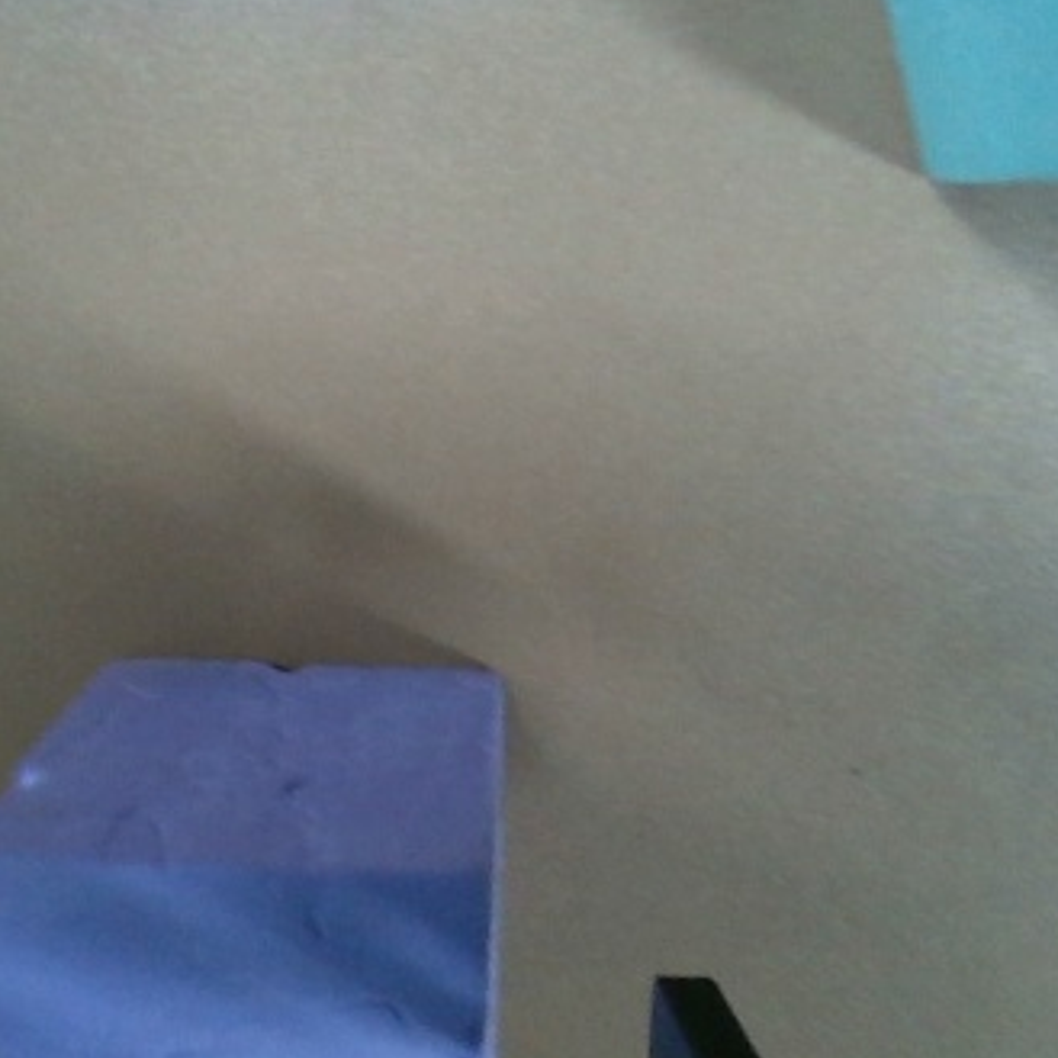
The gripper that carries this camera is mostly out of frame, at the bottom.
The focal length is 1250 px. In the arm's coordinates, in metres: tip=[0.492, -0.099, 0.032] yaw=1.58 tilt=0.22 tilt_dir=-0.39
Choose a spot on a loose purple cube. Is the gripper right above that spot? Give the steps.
Loose purple cube: at (242, 1024)
Spot straight below the gripper: (285, 1037)
Error right in the image ≈ -0.002 m
Error up in the image ≈ 0.017 m
Image right, in the arm's axes = (cos(yaw), sin(yaw)) = (cos(1.58), sin(1.58)) = (-0.009, 1.000)
Image up, in the arm's axes = (-sin(yaw), cos(yaw)) = (-1.000, -0.009)
Move = error right · image right + error up · image up = -0.002 · (-0.009, 1.000) + 0.017 · (-1.000, -0.009) = (-0.017, -0.002) m
Goal = tip + move = (0.492, -0.099) + (-0.017, -0.002) = (0.475, -0.101) m
Distance to move = √((-0.017)² + (-0.002)²) = 0.017 m
Lined up (within 0.02 m)? 0.017 < 0.02, so yes
